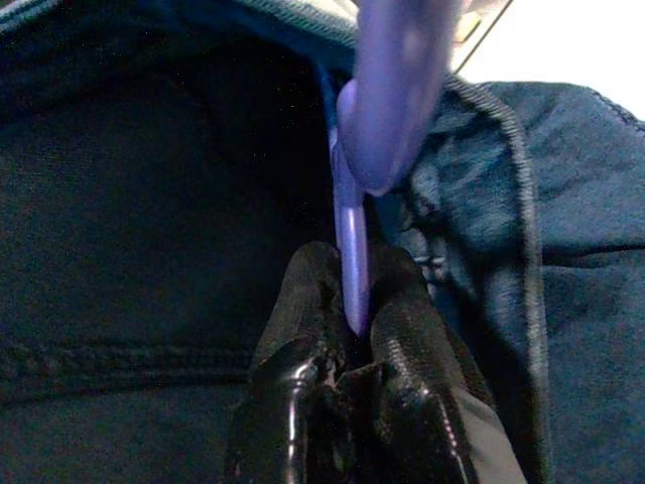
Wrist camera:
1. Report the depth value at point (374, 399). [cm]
That's 5.9 centimetres.
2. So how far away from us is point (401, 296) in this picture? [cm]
Its depth is about 6.9 centimetres.
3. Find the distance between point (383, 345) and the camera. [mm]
I'd estimate 63 millimetres.
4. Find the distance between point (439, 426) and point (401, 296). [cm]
Approximately 2.2 centimetres.
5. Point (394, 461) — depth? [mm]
Around 57 millimetres.
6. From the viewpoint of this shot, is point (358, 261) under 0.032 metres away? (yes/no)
No
